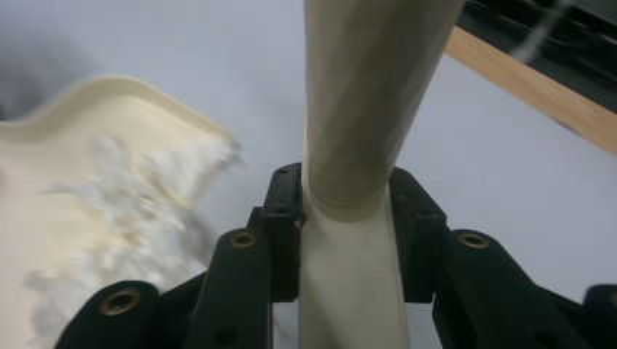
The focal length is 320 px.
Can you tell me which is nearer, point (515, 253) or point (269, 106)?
point (515, 253)

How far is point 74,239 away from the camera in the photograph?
0.19 meters

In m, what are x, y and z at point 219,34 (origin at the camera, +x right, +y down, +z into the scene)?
(-0.087, -0.137, 0.309)

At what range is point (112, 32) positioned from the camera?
0.29 meters

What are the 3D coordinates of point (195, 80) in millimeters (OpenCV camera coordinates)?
(-96, -80, 269)

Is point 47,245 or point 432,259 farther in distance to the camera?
point 47,245

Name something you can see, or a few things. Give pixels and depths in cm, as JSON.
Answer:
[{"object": "dustpan", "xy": [88, 146], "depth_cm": 22.2}]

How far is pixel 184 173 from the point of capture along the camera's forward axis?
0.716 ft

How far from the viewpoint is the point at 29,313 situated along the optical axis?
164mm

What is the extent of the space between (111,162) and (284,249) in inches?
7.55

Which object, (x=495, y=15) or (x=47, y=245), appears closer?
(x=47, y=245)

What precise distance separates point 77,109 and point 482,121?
0.33m

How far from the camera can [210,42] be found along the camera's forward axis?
30.0 cm

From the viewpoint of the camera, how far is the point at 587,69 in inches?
57.68

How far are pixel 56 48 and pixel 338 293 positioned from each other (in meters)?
0.33

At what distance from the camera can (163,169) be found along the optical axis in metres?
0.22

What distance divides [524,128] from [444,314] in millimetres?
276

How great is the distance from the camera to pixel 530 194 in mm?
240
